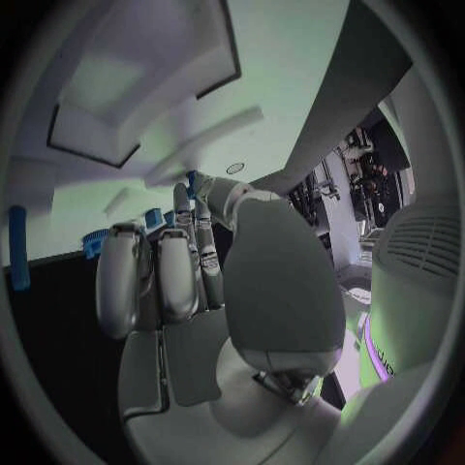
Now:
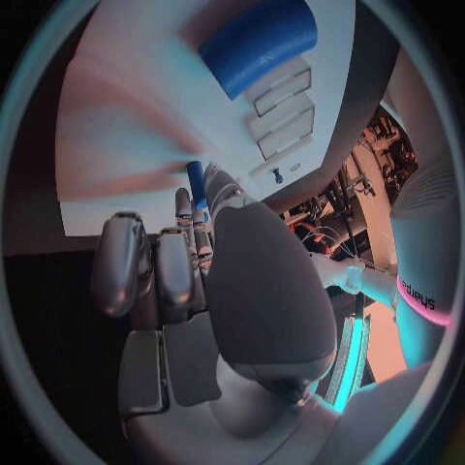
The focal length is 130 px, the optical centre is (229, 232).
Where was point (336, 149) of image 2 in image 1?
[309, 148]
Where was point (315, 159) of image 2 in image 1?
[274, 157]
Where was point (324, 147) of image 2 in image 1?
[290, 141]
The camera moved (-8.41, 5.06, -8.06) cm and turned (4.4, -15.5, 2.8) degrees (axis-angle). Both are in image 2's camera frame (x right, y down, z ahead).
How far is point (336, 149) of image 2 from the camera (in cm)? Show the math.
In image 1: (309, 148)
Lens distortion: too large to triangulate
Estimated depth ≈ 22.0 cm
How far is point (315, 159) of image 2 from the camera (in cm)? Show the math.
In image 1: (274, 157)
Lens distortion: too large to triangulate
Estimated depth ≈ 22.8 cm
